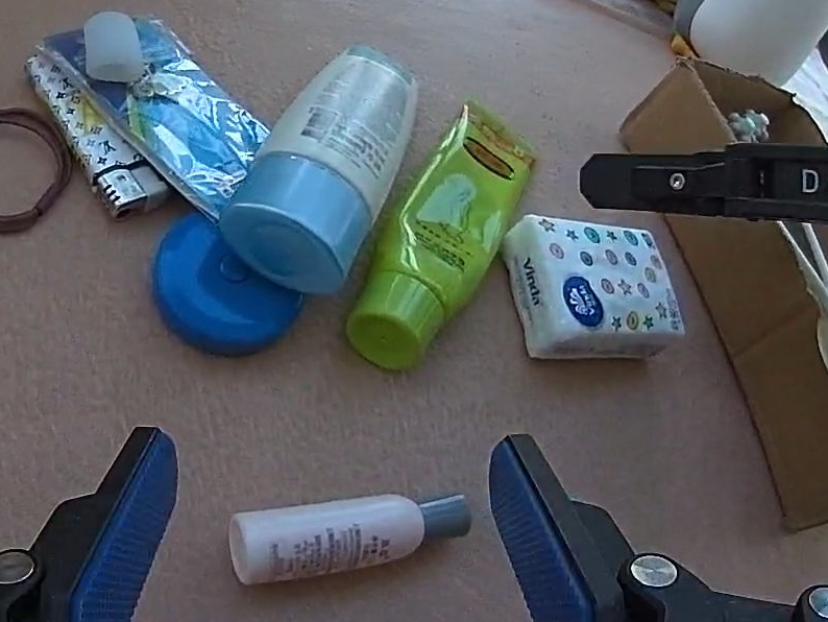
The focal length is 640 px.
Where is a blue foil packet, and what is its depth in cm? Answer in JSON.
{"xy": [186, 122], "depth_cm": 23.0}
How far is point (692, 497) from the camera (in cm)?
23.6
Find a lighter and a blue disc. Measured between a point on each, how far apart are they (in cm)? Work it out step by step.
Lighter: pixel (99, 151), depth ≈ 21.1 cm
Blue disc: pixel (215, 291), depth ≈ 19.6 cm
Offset in the image plane ≈ 6.6 cm
Depth offset = 21.1 − 19.6 = 1.5 cm
Distance = √(offset in the image plane² + depth offset²) = √(6.6² + 1.5²) = 6.8 cm
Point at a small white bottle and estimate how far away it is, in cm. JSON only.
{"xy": [331, 536], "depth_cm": 16.4}
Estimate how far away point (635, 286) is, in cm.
24.4
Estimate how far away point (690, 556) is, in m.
0.220
